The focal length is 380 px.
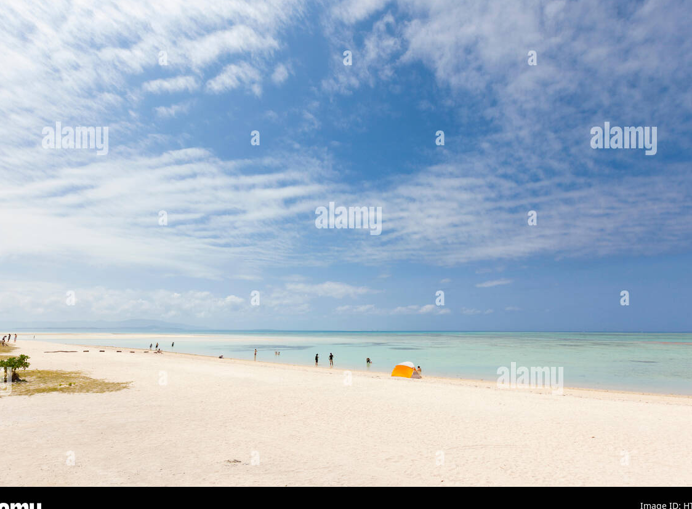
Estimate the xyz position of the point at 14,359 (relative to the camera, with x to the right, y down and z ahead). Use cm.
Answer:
(-2271, 721, 2650)

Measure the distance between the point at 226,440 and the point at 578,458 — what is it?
1151 cm

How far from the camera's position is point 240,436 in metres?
14.0

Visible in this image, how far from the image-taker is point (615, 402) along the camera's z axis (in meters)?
23.1

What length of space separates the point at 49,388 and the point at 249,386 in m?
11.7

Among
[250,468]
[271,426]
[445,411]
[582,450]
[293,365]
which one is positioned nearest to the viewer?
[250,468]

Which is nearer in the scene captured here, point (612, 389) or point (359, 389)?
point (359, 389)

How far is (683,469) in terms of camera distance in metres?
11.2

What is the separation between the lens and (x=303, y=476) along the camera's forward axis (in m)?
10.2

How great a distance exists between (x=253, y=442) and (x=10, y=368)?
76.2ft

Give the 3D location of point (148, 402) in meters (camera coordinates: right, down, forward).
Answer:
(-10.31, 7.76, 20.15)

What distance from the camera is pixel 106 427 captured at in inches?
584

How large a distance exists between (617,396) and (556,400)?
7.95 metres

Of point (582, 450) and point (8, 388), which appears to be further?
point (8, 388)

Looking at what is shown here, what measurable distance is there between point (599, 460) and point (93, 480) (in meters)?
14.3

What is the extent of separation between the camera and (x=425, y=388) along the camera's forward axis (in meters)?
27.7

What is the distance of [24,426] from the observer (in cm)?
1464

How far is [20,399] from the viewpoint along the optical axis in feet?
64.5

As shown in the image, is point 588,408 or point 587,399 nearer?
point 588,408

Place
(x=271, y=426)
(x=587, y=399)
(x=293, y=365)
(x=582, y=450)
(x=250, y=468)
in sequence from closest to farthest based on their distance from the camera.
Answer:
(x=250, y=468) → (x=582, y=450) → (x=271, y=426) → (x=587, y=399) → (x=293, y=365)

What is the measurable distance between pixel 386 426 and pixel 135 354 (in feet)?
181

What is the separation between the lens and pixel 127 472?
10.1 meters
